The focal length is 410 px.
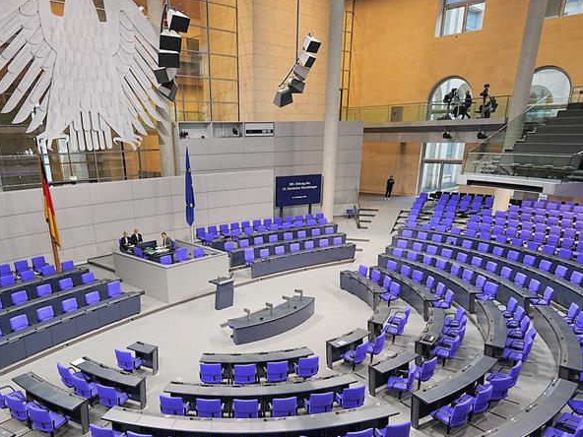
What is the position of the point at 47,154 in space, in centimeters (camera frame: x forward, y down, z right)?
(1404, -229, -881)

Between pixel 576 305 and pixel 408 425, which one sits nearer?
pixel 408 425

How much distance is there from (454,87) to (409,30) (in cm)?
444

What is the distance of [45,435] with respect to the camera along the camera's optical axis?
6.23 m

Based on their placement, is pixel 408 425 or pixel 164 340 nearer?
pixel 408 425

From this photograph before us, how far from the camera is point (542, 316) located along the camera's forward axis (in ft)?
32.1

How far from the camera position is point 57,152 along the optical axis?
14236 millimetres

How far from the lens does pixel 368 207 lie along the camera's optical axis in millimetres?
25622

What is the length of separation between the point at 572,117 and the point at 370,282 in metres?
12.6

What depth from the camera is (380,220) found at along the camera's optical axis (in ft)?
73.4

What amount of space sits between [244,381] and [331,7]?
55.7 feet

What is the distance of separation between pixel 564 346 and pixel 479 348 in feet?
5.86

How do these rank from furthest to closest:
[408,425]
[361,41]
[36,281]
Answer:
[361,41], [36,281], [408,425]

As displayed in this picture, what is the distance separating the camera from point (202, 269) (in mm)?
12473

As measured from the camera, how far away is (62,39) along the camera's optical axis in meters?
13.2

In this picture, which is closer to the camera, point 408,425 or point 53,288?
point 408,425

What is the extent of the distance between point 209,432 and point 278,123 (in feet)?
54.9

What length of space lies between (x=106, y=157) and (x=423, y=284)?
12.8 meters

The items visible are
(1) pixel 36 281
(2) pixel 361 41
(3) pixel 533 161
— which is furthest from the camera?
(2) pixel 361 41

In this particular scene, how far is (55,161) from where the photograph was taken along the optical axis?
14.5 meters

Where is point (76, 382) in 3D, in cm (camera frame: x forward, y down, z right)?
(670, 289, -381)

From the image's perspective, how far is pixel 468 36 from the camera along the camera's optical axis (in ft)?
80.3

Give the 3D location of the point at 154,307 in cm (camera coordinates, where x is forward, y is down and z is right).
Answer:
(1135, 258, -402)
